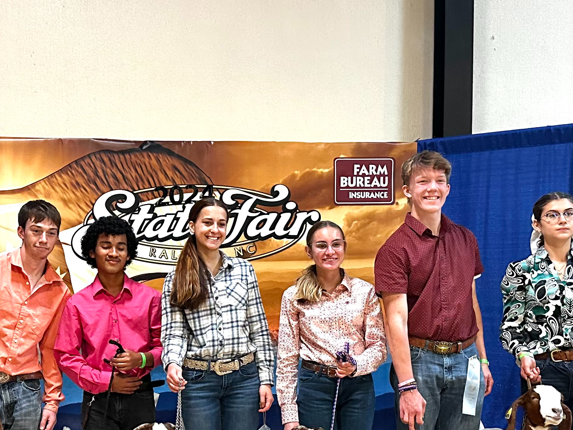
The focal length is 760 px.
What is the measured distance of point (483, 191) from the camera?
616 cm

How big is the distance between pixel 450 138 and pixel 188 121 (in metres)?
2.14

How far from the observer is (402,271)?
3688 mm

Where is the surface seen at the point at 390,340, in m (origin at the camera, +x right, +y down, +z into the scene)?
(0.50, 0.62, 3.70)

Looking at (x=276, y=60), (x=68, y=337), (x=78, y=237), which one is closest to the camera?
(x=68, y=337)

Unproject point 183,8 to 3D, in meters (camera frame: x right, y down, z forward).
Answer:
(-0.88, -1.71, 6.57)

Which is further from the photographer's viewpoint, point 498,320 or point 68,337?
point 498,320

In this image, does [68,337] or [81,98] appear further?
[81,98]

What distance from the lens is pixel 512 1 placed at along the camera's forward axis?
7059 millimetres

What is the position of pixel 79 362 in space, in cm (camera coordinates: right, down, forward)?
(-100, 71, 351)

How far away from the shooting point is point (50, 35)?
6290 millimetres

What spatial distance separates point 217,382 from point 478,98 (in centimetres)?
438

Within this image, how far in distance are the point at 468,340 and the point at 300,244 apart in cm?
241

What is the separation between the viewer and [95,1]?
640cm

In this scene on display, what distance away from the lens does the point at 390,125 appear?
694 centimetres

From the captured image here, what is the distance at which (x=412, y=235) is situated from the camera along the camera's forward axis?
375 centimetres

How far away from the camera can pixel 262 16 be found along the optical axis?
6.71 meters

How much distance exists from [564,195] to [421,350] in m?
1.05

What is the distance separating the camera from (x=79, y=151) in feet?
18.5

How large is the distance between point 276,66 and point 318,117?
0.56 metres

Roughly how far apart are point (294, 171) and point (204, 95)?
115 centimetres

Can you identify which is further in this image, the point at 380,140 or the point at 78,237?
the point at 380,140

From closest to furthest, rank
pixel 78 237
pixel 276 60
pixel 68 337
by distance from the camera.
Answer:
1. pixel 68 337
2. pixel 78 237
3. pixel 276 60
